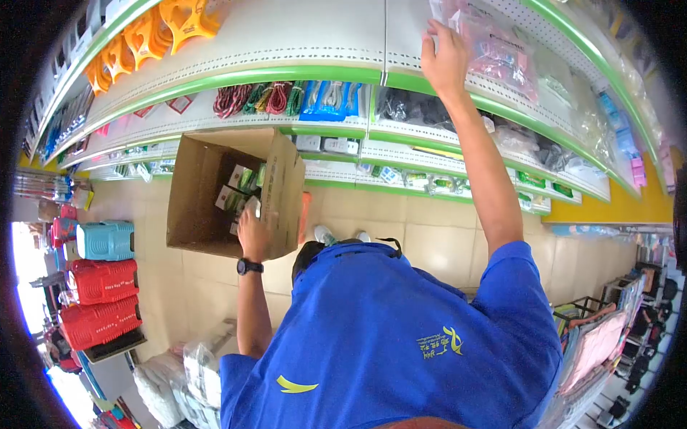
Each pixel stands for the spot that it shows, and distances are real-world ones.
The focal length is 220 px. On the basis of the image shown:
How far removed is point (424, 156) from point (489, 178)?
0.79 m

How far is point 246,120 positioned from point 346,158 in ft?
1.66

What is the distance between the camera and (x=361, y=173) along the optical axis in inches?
57.73

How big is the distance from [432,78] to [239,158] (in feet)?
3.06

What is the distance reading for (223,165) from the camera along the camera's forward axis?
3.052ft

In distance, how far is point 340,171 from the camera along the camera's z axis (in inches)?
57.86

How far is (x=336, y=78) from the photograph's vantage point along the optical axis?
0.47 meters

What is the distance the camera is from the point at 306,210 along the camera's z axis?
1.63m

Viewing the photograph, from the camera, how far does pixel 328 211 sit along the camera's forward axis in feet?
5.55

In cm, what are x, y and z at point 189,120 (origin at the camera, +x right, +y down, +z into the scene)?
(-65.3, -39.9, 70.7)

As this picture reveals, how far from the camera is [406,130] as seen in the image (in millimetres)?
687

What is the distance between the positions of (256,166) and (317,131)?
445 millimetres

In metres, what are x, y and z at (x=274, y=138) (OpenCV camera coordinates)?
(-0.211, -0.232, 0.629)

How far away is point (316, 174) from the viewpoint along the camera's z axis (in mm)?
1476

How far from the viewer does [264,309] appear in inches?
17.36

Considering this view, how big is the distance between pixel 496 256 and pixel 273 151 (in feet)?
2.08

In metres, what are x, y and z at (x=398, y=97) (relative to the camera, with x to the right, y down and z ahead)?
(0.167, -0.365, 0.606)
